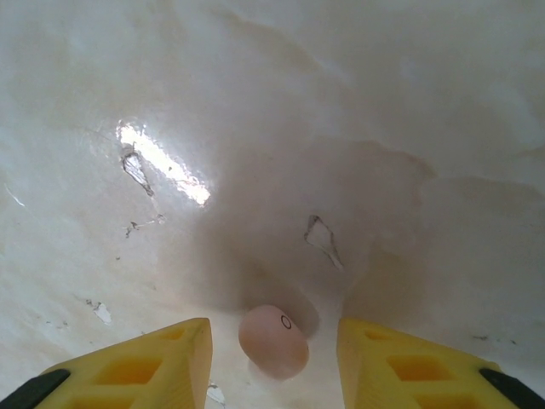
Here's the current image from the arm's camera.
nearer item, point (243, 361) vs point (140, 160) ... point (140, 160)
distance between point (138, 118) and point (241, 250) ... 4.3 centimetres
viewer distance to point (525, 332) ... 8.7 centimetres
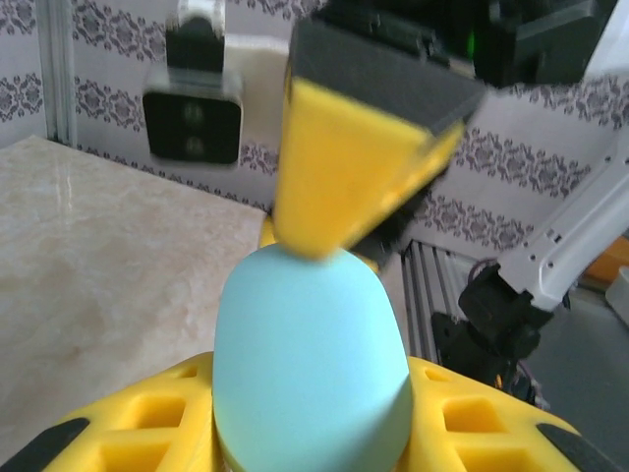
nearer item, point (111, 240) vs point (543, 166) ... point (111, 240)
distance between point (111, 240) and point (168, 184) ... 19.5 centimetres
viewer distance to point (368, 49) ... 10.2 centimetres
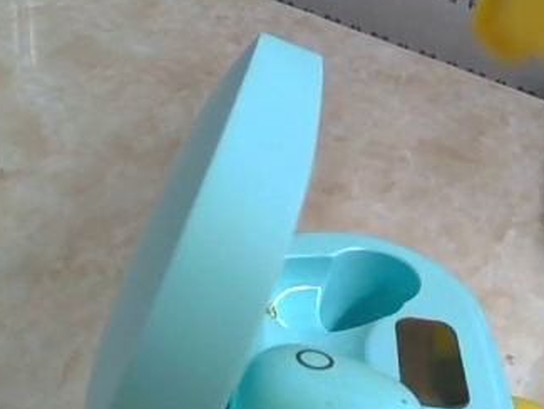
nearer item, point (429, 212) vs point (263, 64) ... point (263, 64)
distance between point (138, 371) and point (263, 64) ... 3.3 centimetres
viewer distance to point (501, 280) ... 42.6 centimetres
